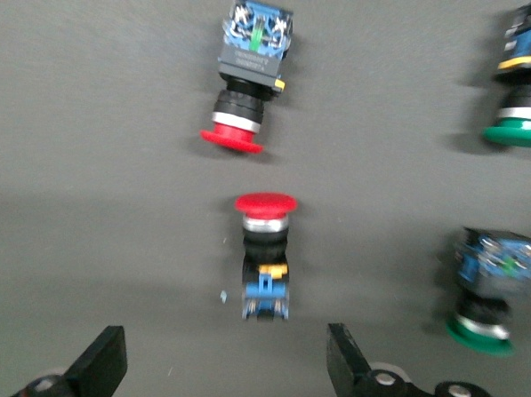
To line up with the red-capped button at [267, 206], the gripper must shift right.
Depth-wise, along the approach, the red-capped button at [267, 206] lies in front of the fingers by 1.8 inches.
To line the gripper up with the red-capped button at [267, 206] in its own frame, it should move 0.8 inches right and 2.5 inches up.
